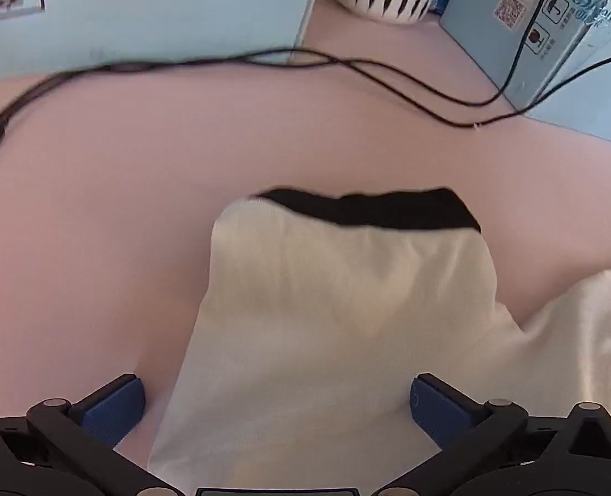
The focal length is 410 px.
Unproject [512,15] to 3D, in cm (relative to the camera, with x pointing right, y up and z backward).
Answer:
(20.6, 23.2, -32.3)

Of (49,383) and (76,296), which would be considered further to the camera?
(76,296)

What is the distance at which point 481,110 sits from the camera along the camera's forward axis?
1.064 ft

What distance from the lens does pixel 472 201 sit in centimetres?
24.8

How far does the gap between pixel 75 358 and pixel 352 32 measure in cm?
34.2

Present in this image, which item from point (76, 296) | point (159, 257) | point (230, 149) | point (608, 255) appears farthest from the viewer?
point (608, 255)

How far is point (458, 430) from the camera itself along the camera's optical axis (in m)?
0.102

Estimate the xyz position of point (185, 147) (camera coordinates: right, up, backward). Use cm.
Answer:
(-6.4, 5.5, -21.0)

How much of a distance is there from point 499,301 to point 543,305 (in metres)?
0.038

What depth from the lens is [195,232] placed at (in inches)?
7.19

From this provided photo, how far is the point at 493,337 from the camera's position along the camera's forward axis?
0.595 feet

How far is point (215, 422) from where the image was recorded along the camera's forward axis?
0.135m

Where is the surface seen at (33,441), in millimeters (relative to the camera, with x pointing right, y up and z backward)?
(-63, -44, -73)

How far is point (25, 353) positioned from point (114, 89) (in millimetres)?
170

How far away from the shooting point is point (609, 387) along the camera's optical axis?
19.1 centimetres

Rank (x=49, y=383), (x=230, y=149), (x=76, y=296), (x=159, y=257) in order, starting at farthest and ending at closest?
1. (x=230, y=149)
2. (x=159, y=257)
3. (x=76, y=296)
4. (x=49, y=383)

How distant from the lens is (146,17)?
0.215 metres

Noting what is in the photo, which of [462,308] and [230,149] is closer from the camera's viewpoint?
[462,308]

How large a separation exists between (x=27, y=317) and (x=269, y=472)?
4.50 inches

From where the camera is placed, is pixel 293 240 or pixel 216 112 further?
pixel 216 112

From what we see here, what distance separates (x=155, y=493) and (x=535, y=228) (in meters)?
0.276

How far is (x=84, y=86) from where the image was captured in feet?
0.727

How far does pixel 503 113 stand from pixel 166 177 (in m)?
0.303
